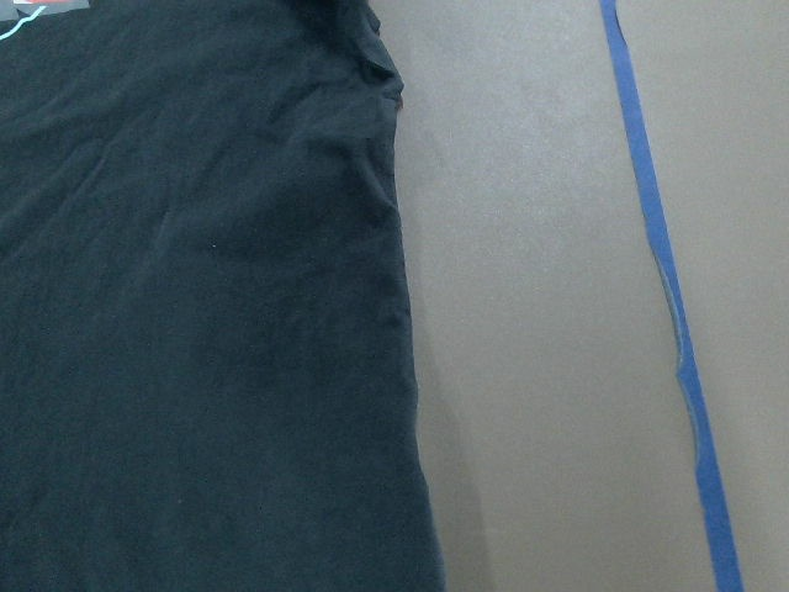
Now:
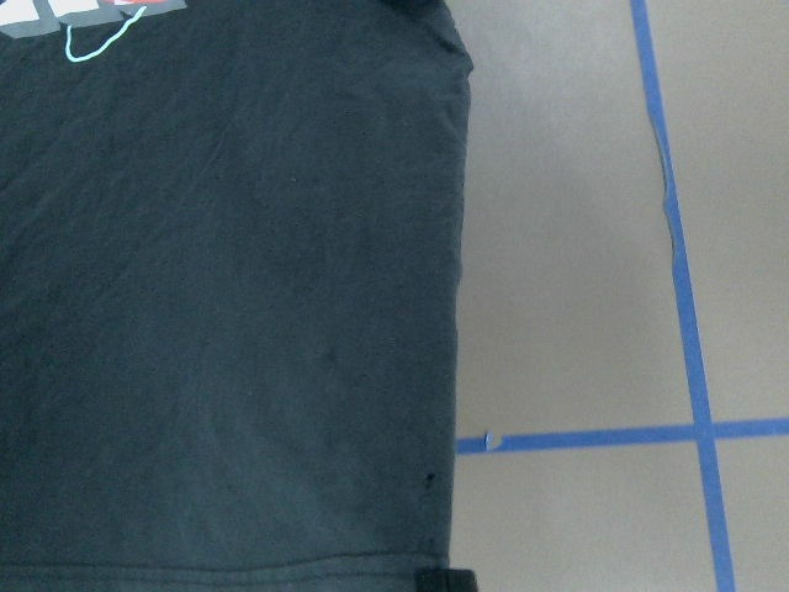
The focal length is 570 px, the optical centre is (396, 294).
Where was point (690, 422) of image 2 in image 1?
out of view
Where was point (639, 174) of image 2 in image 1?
[640, 325]
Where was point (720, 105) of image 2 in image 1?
[746, 237]
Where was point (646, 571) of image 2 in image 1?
out of view
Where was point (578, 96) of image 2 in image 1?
[556, 218]
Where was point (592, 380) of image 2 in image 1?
out of view
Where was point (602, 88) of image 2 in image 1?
[586, 208]
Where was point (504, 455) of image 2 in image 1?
out of view
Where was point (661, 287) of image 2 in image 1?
[679, 496]
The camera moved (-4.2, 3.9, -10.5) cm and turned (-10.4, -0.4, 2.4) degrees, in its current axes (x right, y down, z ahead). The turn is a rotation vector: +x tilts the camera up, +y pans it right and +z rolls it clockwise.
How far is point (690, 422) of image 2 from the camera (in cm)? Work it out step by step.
Same point in image 1: out of view, so can't triangulate
Estimated depth ~ 33.4 cm
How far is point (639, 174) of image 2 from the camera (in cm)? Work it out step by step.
Same point in image 1: (640, 325)
Lens distortion: small
With the camera's turn undone = (640, 325) rotated by (10.4, 0.4, -2.4) degrees = (646, 211)
Disparity in y = 211 - 174 = 37 px
Pixels from centre = 211 - 294 = -83 px
Depth = (focal length * move down - pixels from centre * move ahead) / disparity = (570 * 3.9 - (-83) * (-10.5)) / 37 = (2223 - 871.5) / 37 = 1351.5 / 37 = 36.5 cm
